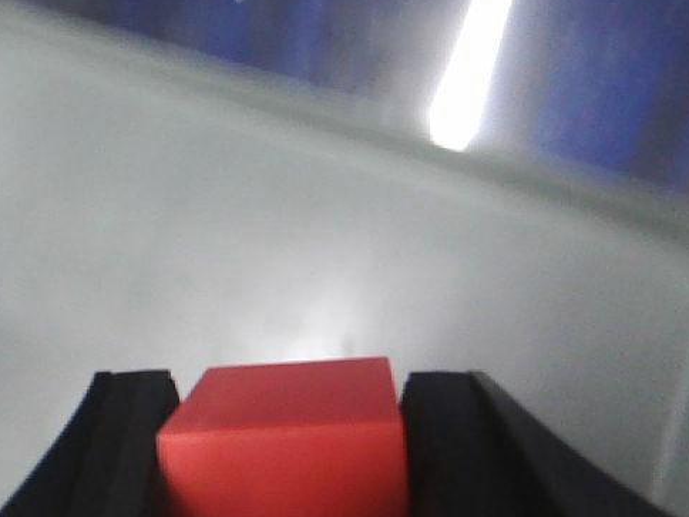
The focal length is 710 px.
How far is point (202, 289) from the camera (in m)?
0.27
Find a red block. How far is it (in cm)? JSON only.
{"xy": [282, 455], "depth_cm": 9.8}
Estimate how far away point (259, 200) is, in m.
0.27
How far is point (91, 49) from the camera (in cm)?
30.1
